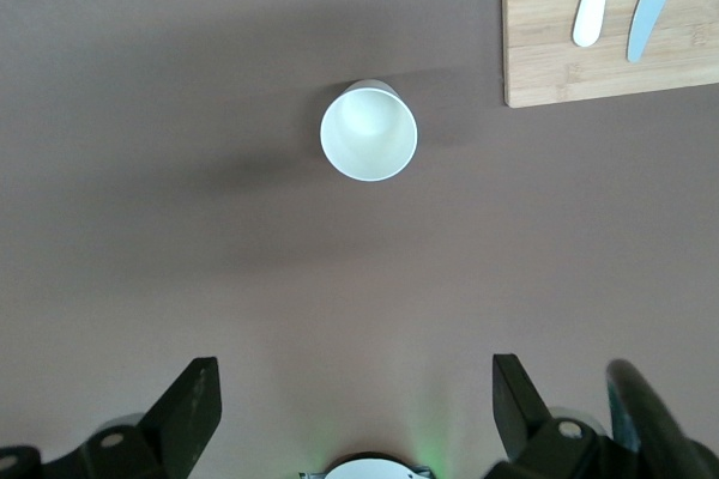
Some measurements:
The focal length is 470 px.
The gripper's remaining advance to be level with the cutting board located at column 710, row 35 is 253 mm.
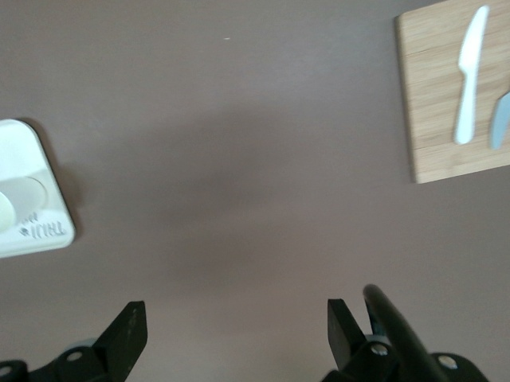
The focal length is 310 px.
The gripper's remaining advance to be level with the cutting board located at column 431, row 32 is 266 mm.
